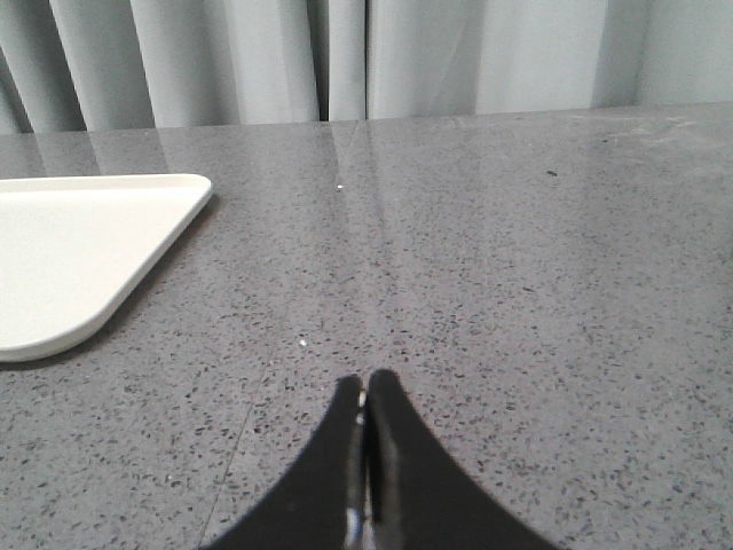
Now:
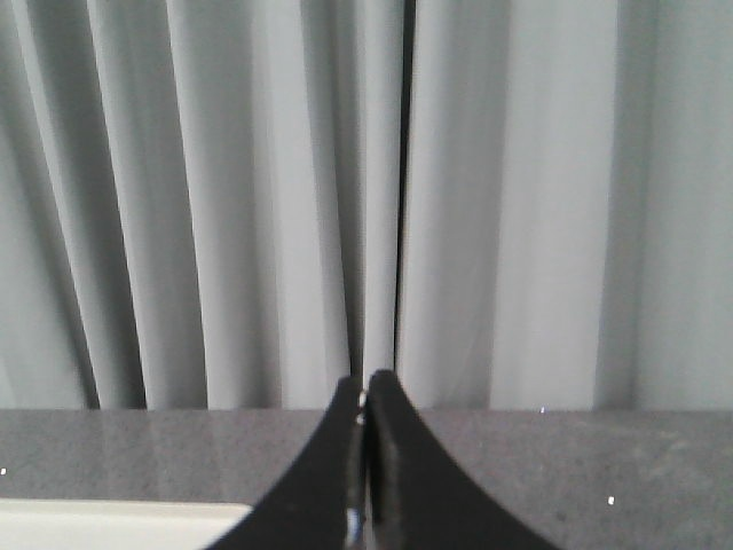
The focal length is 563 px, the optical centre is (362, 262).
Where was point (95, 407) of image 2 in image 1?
[28, 131]
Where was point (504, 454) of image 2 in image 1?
[489, 139]
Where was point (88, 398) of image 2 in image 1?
[21, 124]
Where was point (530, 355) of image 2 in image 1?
[524, 49]
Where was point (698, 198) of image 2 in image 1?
out of view
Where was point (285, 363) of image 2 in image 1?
[241, 72]
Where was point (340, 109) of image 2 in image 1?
out of view
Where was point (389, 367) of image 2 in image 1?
[361, 68]
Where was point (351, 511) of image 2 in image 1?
on the gripper
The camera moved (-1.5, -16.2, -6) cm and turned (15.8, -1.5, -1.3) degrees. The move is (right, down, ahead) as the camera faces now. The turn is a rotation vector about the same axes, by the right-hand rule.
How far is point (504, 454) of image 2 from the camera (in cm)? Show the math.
In image 1: (489, 139)
Lens distortion: small
Corrected for the turn = (489, 139) rotated by (-15.8, 1.5, 1.3) degrees = (503, 299)
Parallax in y = 299 − 454 = -155 px
Pixels from centre = 299 − 262 = 37 px
Depth = (focal length × move down − pixels from centre × move ahead) ÷ parallax = (563 × (-16.2) − 37 × (-6)) ÷ (-155) = (-9120.6 − (-222)) ÷ (-155) = -8898.6 ÷ (-155) = 57.4 cm
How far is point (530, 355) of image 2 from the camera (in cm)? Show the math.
In image 1: (524, 49)
Lens distortion: small
Corrected for the turn = (524, 49) rotated by (-15.8, 1.5, 1.3) degrees = (533, 216)
Parallax in y = 216 − 355 = -139 px
Pixels from centre = 216 − 262 = -46 px
Depth = (focal length × move down − pixels from centre × move ahead) ÷ parallax = (563 × (-16.2) − (-46) × (-6)) ÷ (-139) = (-9120.6 − 276) ÷ (-139) = -9396.6 ÷ (-139) = 67.6 cm
